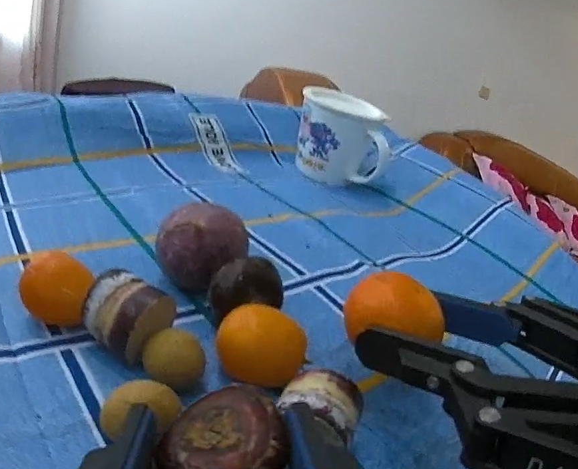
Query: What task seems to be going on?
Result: A gripper seems to be picking up or sorting pieces of fruit.
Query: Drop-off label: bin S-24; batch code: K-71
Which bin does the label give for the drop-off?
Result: The label gives bin S-24.
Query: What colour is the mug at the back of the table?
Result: White with a blue pattern
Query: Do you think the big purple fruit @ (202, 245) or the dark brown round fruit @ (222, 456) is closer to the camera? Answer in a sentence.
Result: It looks like the dark brown round fruit is nearer.
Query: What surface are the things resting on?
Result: They are on a table covered with a blue cloth that has striped lines.
